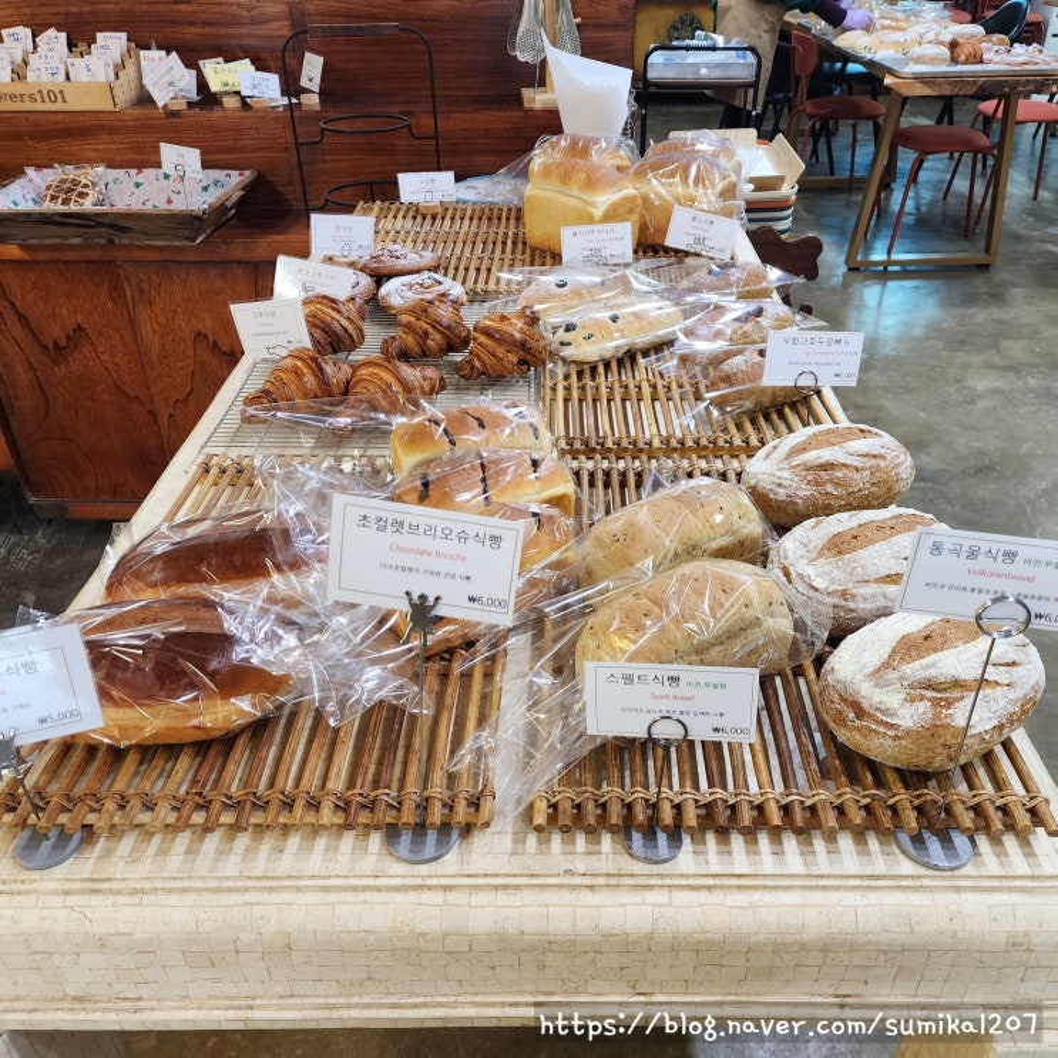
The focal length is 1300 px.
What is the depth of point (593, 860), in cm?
92.4
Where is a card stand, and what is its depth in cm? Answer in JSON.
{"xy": [951, 837], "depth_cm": 92.6}
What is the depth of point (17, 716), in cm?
88.2
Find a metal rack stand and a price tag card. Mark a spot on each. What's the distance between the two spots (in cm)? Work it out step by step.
Metal rack stand: pixel (356, 118), depth ≈ 216.0 cm
Price tag card: pixel (423, 558), depth ≈ 92.9 cm
Gap in the image plane ≈ 73.5 cm
Depth gap = 216.0 - 92.9 = 123.1 cm
Distance = √(gap in the image plane² + depth gap²) = √(73.5² + 123.1²) = 143.4 cm
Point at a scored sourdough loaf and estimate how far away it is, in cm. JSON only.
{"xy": [927, 689], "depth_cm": 95.5}
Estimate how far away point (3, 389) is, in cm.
229.5
